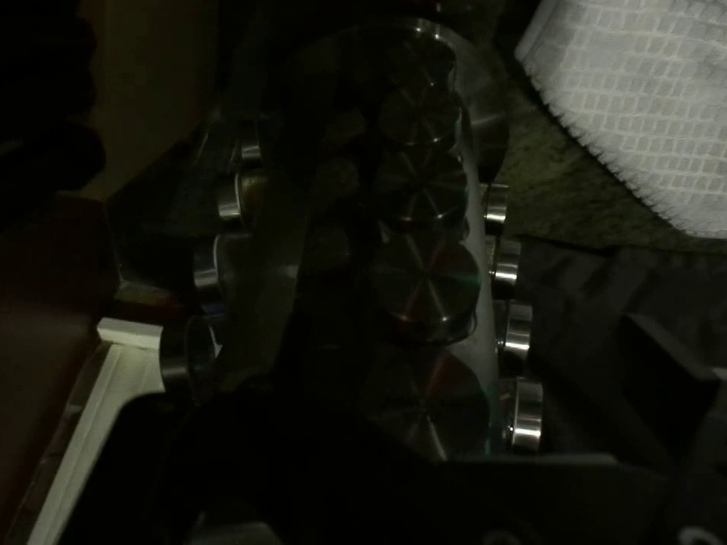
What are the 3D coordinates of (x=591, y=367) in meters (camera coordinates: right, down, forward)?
(0.249, 0.104, 0.610)

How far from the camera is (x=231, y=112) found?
0.453 m

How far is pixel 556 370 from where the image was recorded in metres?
0.624

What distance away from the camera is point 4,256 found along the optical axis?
40.1 centimetres

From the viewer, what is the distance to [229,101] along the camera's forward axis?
17.50 inches

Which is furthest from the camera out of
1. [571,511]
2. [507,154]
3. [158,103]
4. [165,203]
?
[165,203]

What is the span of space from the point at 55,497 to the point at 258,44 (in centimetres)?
40.9

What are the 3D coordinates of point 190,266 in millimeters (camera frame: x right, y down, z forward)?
(-184, -6, 589)

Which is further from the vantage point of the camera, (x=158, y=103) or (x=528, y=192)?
(x=528, y=192)

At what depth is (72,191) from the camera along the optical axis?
216 millimetres

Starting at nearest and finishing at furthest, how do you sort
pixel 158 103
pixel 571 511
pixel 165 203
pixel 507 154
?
pixel 571 511 < pixel 158 103 < pixel 507 154 < pixel 165 203

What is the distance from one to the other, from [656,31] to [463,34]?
0.125 metres

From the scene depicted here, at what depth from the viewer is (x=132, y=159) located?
0.830ft

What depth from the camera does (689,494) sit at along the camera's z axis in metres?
0.078

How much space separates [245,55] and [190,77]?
0.275 feet

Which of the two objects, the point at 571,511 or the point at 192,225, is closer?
the point at 571,511

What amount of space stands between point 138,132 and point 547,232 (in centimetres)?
38.6

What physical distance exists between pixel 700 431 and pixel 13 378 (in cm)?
47.6

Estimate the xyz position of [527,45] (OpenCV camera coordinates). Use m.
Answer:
(0.107, -0.148, 0.364)

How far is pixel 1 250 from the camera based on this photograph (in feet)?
1.300

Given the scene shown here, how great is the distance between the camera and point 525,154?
460 millimetres

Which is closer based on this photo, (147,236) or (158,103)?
(158,103)

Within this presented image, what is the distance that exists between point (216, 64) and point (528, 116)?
9.52 inches
